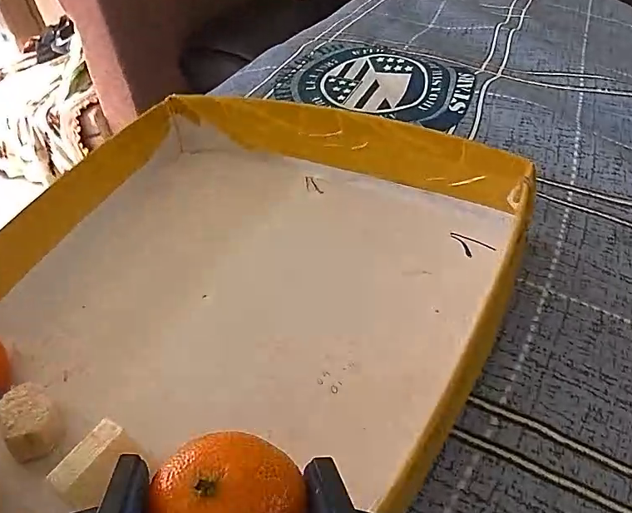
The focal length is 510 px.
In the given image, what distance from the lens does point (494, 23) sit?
0.46 meters

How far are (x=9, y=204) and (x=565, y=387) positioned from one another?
2263 millimetres

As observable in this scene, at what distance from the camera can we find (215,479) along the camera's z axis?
0.312 ft

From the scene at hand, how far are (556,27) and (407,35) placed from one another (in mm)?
168

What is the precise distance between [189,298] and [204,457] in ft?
0.47

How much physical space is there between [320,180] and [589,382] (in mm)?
177

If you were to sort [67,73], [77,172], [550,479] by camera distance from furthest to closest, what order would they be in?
[67,73] → [77,172] → [550,479]

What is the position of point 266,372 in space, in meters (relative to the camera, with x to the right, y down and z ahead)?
(-0.020, 0.046, 0.201)

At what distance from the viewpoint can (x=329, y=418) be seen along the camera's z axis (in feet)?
0.60

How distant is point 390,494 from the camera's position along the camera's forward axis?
0.12m

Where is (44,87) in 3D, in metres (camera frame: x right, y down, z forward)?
(-1.020, -0.706, 1.730)

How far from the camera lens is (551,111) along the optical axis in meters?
0.32

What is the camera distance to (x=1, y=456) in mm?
177

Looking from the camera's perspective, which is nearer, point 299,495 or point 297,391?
point 299,495

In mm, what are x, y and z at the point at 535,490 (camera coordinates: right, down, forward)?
(81, 78, 155)

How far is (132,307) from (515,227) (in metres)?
0.18

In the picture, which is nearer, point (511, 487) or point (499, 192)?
point (511, 487)

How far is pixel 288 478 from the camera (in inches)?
4.00

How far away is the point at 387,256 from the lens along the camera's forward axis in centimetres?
24.2

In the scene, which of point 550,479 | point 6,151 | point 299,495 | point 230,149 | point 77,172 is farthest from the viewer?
point 6,151

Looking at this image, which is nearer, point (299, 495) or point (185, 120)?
point (299, 495)

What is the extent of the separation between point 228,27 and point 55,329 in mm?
1306

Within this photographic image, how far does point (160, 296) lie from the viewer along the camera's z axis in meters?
0.24
